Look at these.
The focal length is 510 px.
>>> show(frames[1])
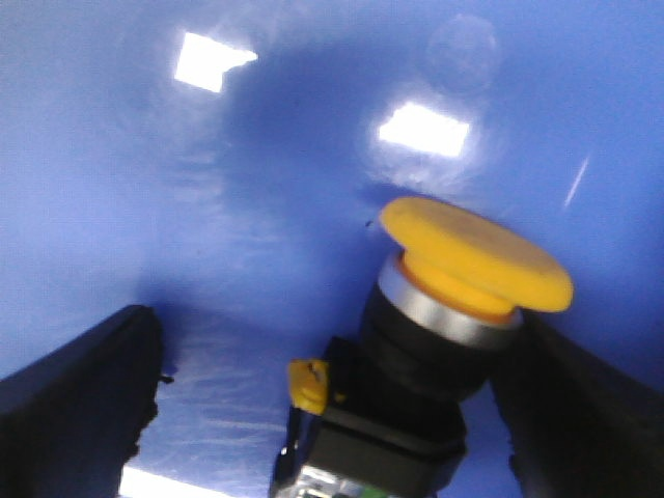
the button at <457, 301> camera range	9.3 cm
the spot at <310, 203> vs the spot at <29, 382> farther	the spot at <310, 203>
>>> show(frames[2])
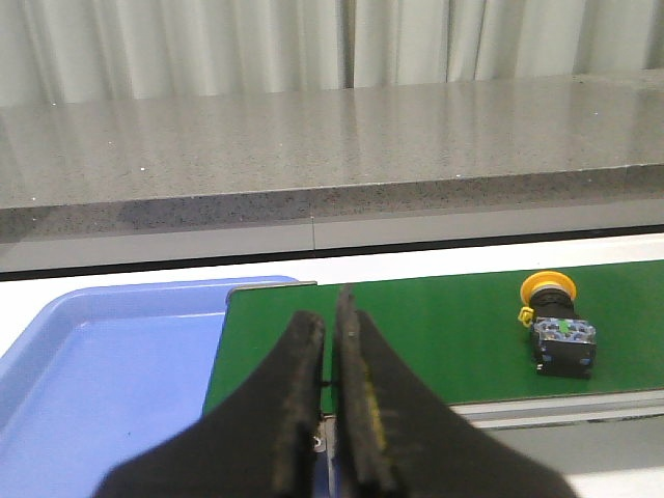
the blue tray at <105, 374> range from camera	45.7 cm
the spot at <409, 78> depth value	112.2 cm
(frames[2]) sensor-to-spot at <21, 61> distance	112.6 cm
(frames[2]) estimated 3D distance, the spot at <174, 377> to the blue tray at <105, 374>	6.5 cm
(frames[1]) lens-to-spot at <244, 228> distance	11.8 cm
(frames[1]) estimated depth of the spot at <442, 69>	10.9 cm
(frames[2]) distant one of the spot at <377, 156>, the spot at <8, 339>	the spot at <377, 156>
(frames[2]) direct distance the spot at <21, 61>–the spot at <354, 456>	131.8 cm
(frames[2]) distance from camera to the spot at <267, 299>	42.9 cm
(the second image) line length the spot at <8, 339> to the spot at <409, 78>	89.6 cm
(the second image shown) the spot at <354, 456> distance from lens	7.3 cm
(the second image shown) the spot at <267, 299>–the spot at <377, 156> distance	32.7 cm
